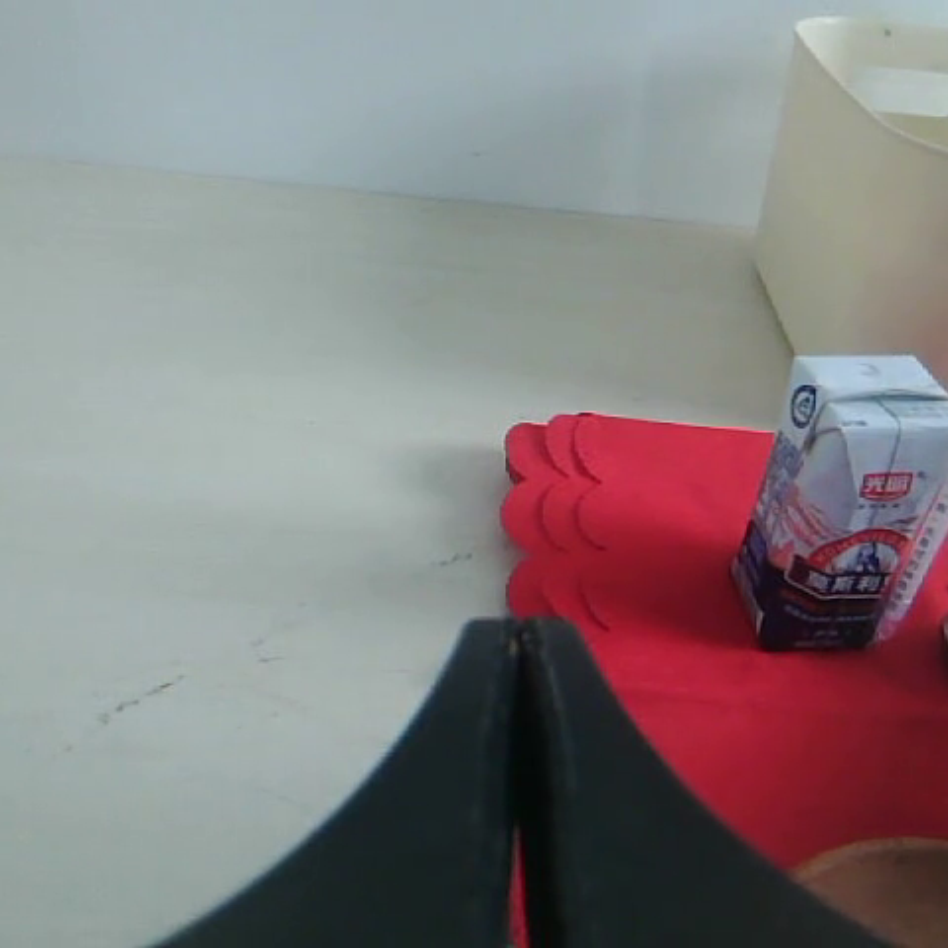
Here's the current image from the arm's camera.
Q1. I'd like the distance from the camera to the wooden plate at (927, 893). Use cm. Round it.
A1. 28 cm.

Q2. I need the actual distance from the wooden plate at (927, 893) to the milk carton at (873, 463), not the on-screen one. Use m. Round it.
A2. 0.12 m.

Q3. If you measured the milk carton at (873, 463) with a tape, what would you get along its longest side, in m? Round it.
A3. 0.11 m.

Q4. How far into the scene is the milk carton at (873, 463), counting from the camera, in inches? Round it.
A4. 12 in.

